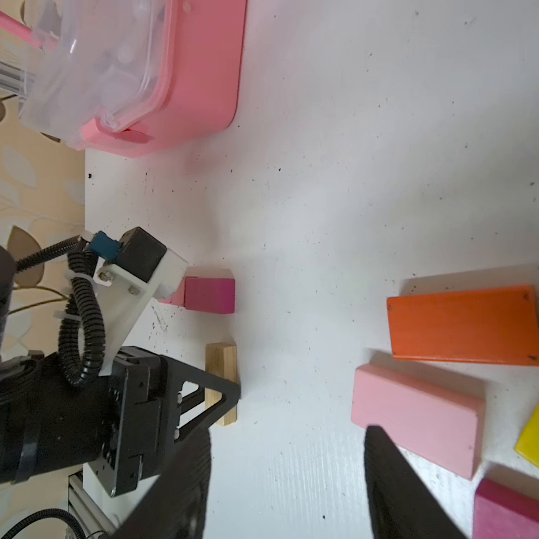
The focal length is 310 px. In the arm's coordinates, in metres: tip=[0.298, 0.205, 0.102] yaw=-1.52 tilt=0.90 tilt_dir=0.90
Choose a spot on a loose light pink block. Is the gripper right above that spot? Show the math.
Loose light pink block: at (418, 419)
Where the gripper would land: (397, 391)
Error right in the image ~ 0.009 m
Error up in the image ~ -0.010 m
Image right, in the arm's axes = (cos(yaw), sin(yaw)) = (cos(-1.52), sin(-1.52)) = (0.051, -0.999)
Image up, in the arm's axes = (-sin(yaw), cos(yaw)) = (0.999, 0.051)
Move = error right * image right + error up * image up = 0.009 * (0.051, -0.999) + (-0.010) * (0.999, 0.051) = (-0.010, -0.010) m
New position = tip + move = (0.298, 0.205) + (-0.010, -0.010) = (0.288, 0.195) m
Length of the move = sqrt((-0.010)**2 + (-0.010)**2) = 0.014 m
Lined up (within 0.02 m)? 0.014 < 0.02, so yes
